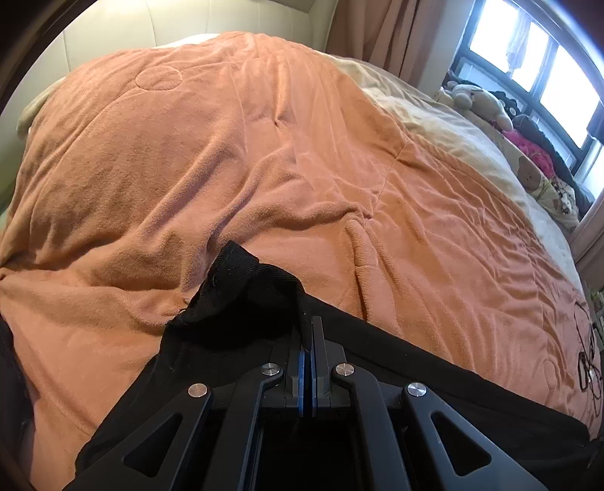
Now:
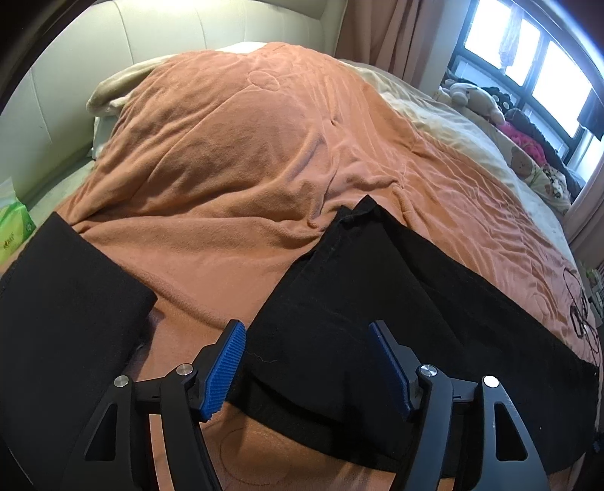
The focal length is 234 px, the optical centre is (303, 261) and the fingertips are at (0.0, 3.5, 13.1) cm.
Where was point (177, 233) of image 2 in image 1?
[46, 302]
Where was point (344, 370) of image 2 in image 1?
out of view
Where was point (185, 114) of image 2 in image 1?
[54, 148]
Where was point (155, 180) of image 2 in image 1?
[34, 233]
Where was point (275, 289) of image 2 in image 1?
[123, 397]
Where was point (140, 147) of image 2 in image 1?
[25, 193]
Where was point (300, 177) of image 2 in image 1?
[171, 223]
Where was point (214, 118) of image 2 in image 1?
[75, 148]
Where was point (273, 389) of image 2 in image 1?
out of view
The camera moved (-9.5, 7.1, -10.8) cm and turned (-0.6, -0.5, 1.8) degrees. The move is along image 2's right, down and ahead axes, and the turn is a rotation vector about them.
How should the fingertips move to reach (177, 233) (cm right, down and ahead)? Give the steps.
Match in image 1: (46, 302)
Lens distortion: too large to triangulate
Depth: about 21.5 cm
Right of the camera: about -13.0 cm
Down from the camera: about -3.0 cm
From the fingertips = (right, down, depth) - fingertips = (-13.0, -3.0, 21.5) - (0.0, 3.5, 13.1) = (-13.0, -6.5, 8.4) cm
If I closed now, would that point be between the fingertips? no
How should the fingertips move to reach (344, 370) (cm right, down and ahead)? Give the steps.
Match in image 1: out of view, so can't triangulate
Depth: about 17.4 cm
Right of the camera: about 3.4 cm
Down from the camera: about 8.9 cm
From the fingertips = (right, down, depth) - fingertips = (3.4, 8.9, 17.4) - (0.0, 3.5, 13.1) = (3.4, 5.4, 4.3) cm
If I closed now, would that point be between the fingertips? no
